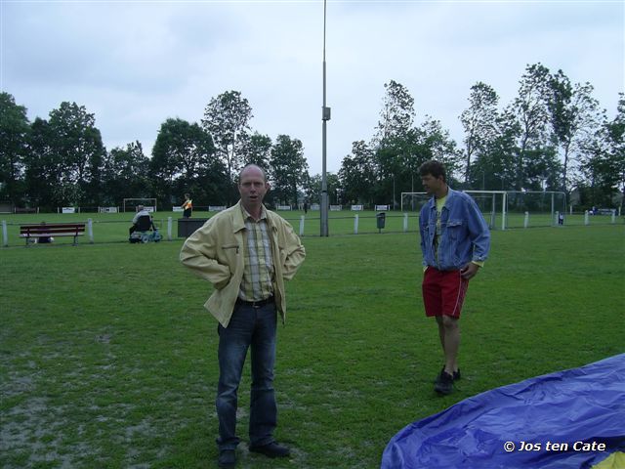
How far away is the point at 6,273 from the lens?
1177cm

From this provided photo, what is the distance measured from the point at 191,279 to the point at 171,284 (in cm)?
64

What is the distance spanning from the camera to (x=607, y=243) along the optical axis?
19.2 meters

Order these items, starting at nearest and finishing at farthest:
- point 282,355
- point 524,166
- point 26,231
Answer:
1. point 282,355
2. point 26,231
3. point 524,166

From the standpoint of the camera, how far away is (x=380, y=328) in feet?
22.5

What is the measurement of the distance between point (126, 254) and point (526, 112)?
66817 millimetres

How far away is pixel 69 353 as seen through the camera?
5879mm

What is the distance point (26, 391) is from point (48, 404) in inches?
17.5

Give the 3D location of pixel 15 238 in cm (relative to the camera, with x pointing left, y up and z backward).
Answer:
(1230, -18, -2209)

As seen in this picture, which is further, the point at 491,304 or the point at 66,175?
the point at 66,175

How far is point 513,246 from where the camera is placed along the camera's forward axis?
18.1 metres

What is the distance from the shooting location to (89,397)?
458 cm

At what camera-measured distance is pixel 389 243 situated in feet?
63.6

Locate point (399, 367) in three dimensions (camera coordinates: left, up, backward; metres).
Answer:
(-0.87, -1.32, -5.30)

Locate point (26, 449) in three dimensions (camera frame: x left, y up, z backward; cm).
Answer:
(191, -144, -358)

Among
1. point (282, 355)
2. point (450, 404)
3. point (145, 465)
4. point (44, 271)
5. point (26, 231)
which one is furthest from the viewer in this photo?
point (26, 231)

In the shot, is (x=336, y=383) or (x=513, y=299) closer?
(x=336, y=383)

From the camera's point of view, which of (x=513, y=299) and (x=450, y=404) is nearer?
(x=450, y=404)

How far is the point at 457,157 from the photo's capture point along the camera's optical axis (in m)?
78.0

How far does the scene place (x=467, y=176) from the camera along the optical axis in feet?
249

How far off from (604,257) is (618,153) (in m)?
55.7

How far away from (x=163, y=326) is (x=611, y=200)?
7116 centimetres

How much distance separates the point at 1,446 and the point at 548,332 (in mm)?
5779
